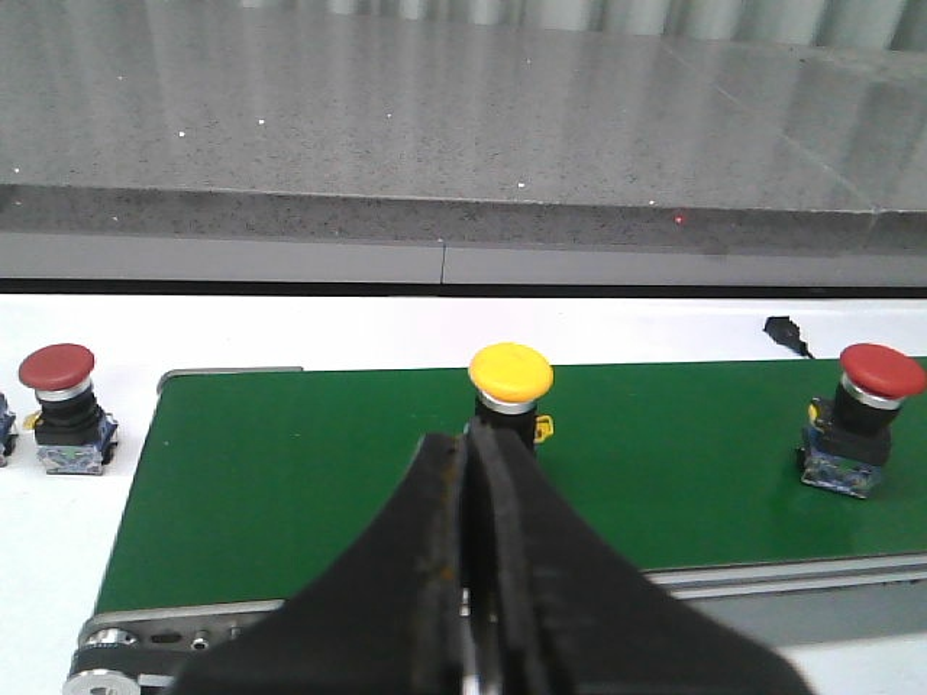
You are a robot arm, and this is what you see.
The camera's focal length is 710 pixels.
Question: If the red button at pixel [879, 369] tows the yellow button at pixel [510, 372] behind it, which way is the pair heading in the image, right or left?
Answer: right

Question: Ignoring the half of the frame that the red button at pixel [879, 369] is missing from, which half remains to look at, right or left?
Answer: right

